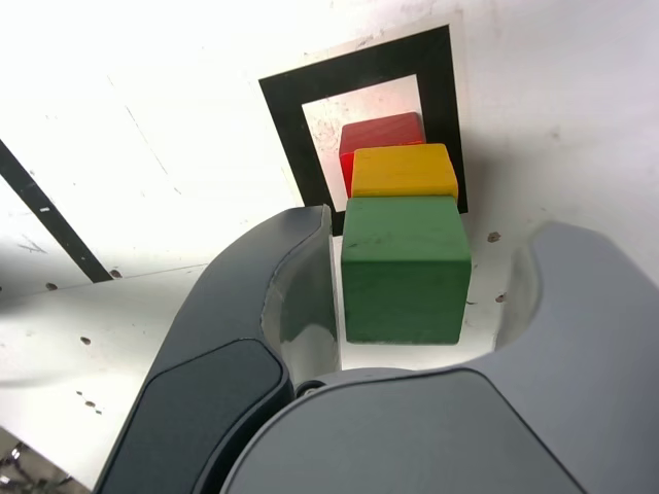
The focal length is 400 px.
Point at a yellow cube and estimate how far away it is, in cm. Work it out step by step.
Pixel: (404, 172)
Edge pixels: (353, 169), (454, 171)
Size in the image = √((454 - 353)² + (171 - 169)²) = 101 px
Real size ≈ 4.0 cm
Depth = focal length · real size / size in the image = 400 · 4.0 / 101 = 15.8 cm
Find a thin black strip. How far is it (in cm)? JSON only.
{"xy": [51, 216], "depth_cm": 28.0}
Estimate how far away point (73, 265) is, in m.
0.308
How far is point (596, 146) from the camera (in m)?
0.214
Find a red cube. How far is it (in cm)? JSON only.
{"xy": [381, 134], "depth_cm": 19.9}
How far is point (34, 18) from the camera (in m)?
0.203
